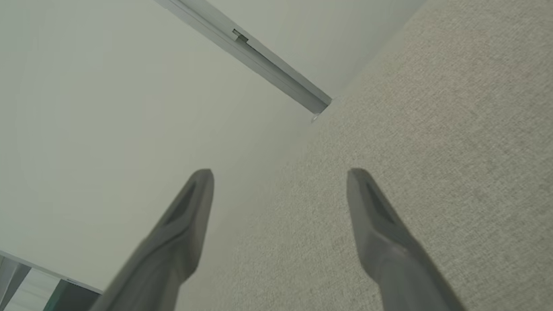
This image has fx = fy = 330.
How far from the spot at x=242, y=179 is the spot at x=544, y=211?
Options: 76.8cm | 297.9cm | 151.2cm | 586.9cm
76.8cm
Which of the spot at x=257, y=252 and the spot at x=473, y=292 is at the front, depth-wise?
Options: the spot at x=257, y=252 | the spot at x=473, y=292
the spot at x=473, y=292
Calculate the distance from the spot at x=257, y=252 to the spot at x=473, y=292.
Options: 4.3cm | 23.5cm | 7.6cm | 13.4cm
23.5cm
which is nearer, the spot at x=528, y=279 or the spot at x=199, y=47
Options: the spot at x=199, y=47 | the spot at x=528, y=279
the spot at x=528, y=279
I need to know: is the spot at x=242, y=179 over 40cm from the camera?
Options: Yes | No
Yes
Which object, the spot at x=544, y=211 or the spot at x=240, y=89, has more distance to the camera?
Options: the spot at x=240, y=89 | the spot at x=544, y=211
the spot at x=240, y=89
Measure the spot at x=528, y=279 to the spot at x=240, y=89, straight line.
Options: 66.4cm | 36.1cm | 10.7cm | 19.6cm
66.4cm
